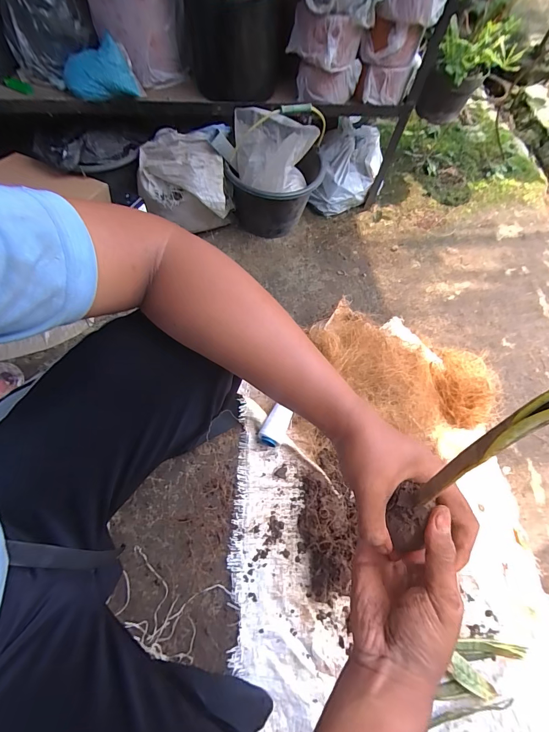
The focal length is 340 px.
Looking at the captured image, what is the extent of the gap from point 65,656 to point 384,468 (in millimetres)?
405

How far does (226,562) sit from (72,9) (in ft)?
4.016

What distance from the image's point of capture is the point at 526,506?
2.664 feet

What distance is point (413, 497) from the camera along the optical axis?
26.8 cm

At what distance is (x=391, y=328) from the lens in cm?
100.6

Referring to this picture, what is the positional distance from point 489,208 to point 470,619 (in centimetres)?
132.5

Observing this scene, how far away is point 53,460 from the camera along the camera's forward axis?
408mm

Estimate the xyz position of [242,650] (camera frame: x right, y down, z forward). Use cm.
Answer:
(-6.2, 55.6, 65.9)

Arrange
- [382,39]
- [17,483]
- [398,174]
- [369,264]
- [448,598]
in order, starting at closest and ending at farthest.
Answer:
[448,598] → [17,483] → [382,39] → [369,264] → [398,174]

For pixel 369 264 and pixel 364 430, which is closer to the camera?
pixel 364 430

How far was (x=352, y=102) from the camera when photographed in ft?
2.915

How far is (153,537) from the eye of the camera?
0.734 meters

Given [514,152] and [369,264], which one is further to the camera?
[514,152]

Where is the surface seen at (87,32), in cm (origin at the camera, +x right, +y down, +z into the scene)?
(-41.9, -74.9, 75.7)

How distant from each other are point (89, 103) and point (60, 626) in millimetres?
1012

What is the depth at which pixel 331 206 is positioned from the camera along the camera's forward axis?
1161 mm

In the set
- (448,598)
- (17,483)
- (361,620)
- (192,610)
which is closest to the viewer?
(448,598)

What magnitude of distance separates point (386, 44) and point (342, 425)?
981mm

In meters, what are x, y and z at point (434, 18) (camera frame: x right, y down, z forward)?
(0.358, -0.777, 0.754)

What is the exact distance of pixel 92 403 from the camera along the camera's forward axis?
0.419 m

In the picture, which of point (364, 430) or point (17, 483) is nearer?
point (364, 430)

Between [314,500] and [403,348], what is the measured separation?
0.454m

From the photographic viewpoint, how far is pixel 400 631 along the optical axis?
0.252 meters
